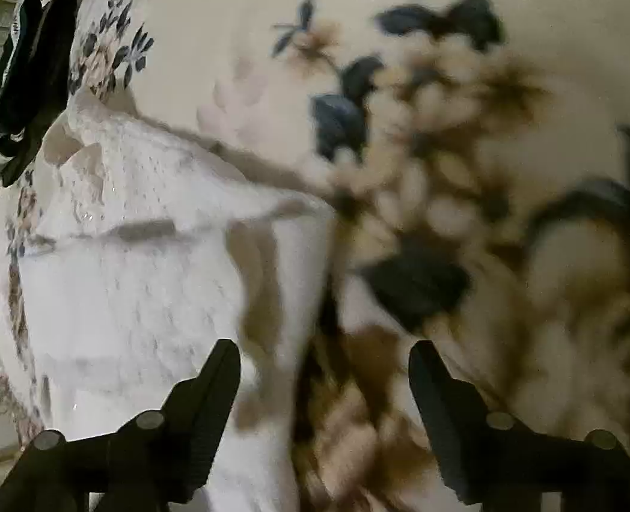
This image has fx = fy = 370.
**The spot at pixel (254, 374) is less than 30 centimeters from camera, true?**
yep

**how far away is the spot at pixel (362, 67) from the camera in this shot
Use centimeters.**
17.2

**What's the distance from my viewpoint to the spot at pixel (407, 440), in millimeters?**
162

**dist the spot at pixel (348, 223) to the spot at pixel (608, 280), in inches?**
4.8

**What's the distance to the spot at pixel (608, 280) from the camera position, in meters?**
0.116

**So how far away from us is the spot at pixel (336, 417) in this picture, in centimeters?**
18.2

